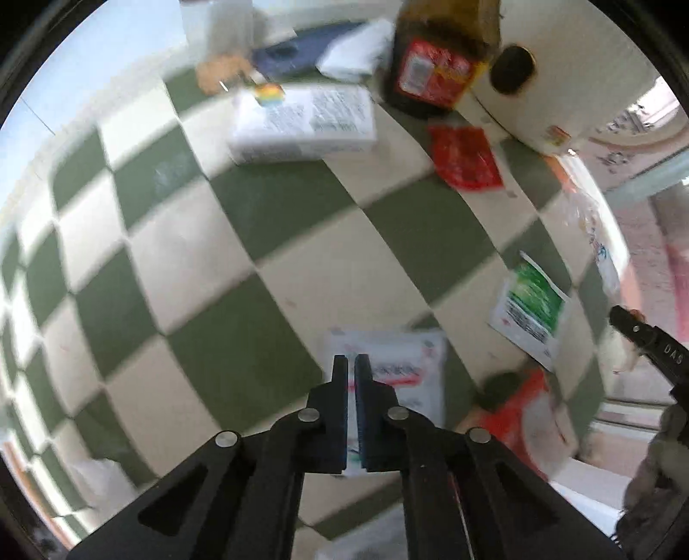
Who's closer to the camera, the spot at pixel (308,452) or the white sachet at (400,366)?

The spot at pixel (308,452)

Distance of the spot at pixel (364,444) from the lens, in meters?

0.070 m

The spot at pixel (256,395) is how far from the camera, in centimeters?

15.4 cm

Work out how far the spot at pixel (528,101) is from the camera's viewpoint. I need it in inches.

6.3 in

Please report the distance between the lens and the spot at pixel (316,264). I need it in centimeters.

17.3 cm

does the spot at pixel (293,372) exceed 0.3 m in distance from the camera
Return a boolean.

False

